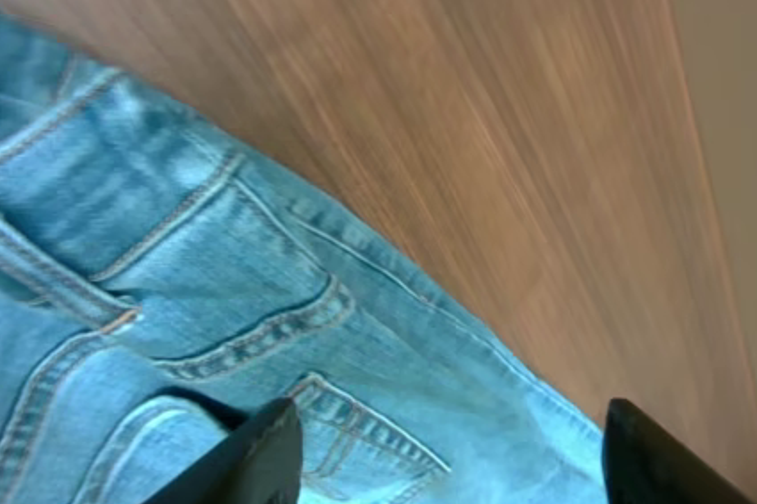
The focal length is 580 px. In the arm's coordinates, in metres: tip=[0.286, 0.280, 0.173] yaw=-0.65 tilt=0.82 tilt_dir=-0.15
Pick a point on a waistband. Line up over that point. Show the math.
Waistband: at (50, 155)
Where the gripper would land: (143, 273)
Error right in the picture ≈ -0.027 m
Error up in the picture ≈ 0.044 m
Picture right, in the arm's axes = (cos(yaw), sin(yaw)) = (cos(-0.65), sin(-0.65)) = (0.796, -0.605)
Picture up, in the arm's axes = (-sin(yaw), cos(yaw)) = (0.605, 0.796)
Move = error right · picture right + error up · picture up = -0.027 · (0.796, -0.605) + 0.044 · (0.605, 0.796) = (0.005, 0.051) m
New position = tip + move = (0.286, 0.280) + (0.005, 0.051) = (0.291, 0.331) m
Length of the move = √(0.005² + 0.051²) = 0.051 m
Lined up to begin with (within 0.02 m)? 0.051 ≥ 0.02, so no
